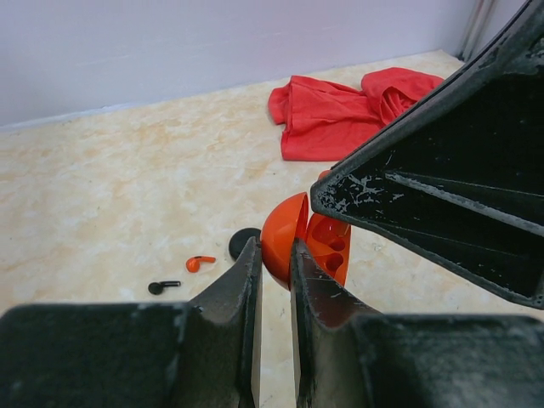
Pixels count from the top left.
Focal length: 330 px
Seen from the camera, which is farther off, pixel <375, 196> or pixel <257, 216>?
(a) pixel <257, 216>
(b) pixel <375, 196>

a

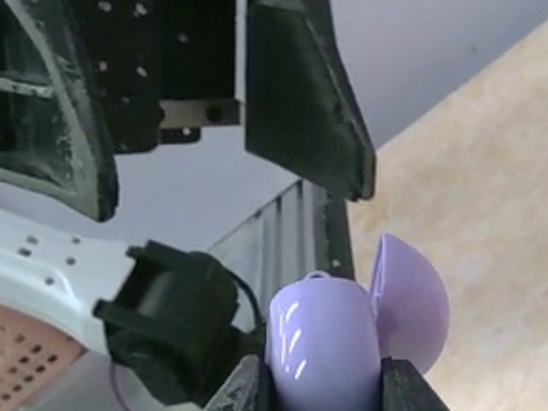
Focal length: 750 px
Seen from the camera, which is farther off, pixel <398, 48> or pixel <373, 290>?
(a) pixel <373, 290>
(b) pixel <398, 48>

b

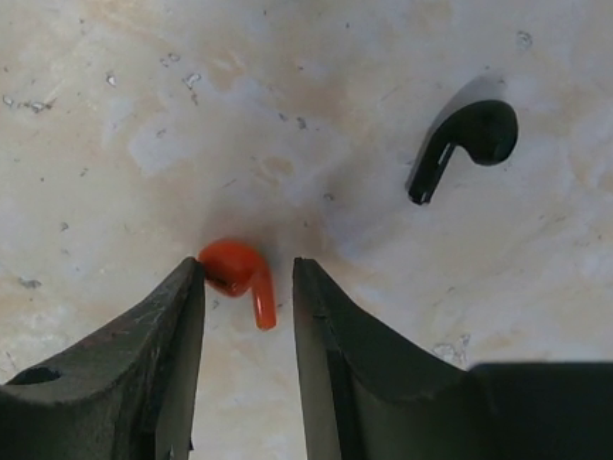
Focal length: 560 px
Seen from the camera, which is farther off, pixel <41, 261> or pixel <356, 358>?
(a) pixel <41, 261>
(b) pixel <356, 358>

a

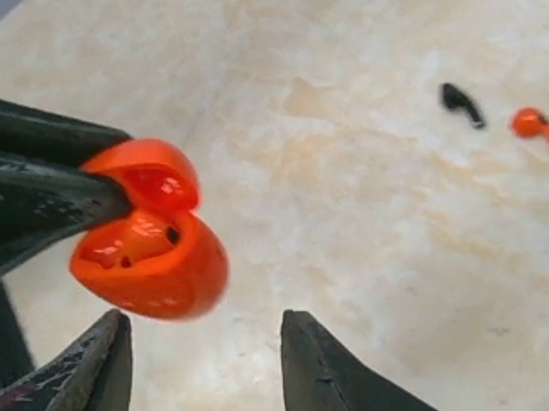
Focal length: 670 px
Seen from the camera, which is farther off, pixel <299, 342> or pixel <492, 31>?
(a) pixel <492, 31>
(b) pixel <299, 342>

a

